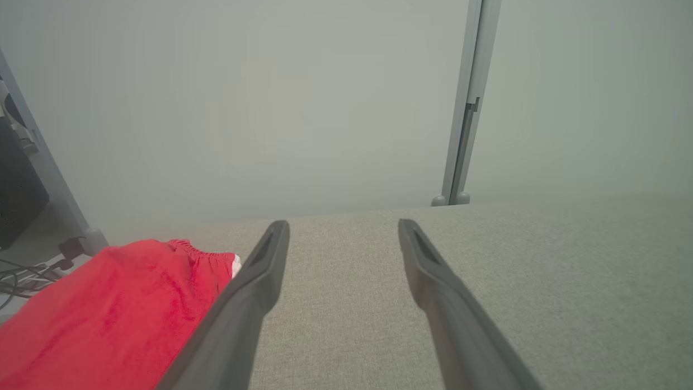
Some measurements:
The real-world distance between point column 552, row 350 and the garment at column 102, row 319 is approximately 15.2 inches.
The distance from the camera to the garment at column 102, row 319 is 8.5 inches.
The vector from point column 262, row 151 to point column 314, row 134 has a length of 5.3 inches.
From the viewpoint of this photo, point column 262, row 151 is 26.7 inches away.
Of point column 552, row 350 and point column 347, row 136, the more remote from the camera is point column 347, row 136.
